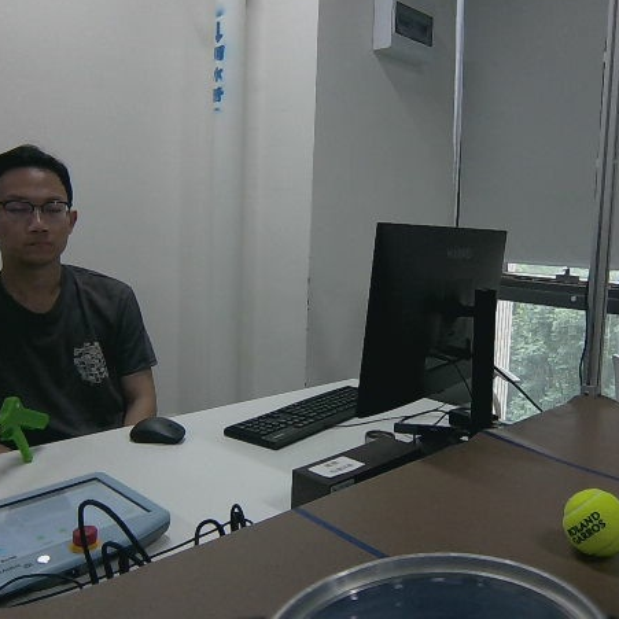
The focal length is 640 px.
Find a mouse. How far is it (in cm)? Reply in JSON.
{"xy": [153, 430], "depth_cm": 123.5}
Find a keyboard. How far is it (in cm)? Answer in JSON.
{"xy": [287, 426], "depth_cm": 131.5}
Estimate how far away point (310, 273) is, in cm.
237.7
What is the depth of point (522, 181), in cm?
287.7
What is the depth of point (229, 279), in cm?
253.6
